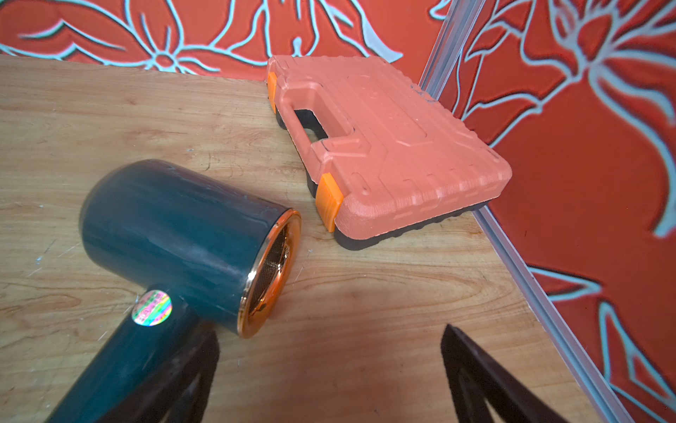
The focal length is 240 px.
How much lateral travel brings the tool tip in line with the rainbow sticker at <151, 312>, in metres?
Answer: left: 0.090 m
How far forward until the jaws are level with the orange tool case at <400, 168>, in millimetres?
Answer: approx. 138 mm
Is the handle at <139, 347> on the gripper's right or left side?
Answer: left
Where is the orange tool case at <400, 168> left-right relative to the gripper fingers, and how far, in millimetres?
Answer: right: 59 mm
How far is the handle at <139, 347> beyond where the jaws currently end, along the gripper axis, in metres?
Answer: approx. 0.007 m
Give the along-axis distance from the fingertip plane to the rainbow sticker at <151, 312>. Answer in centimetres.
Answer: approx. 2.0 cm
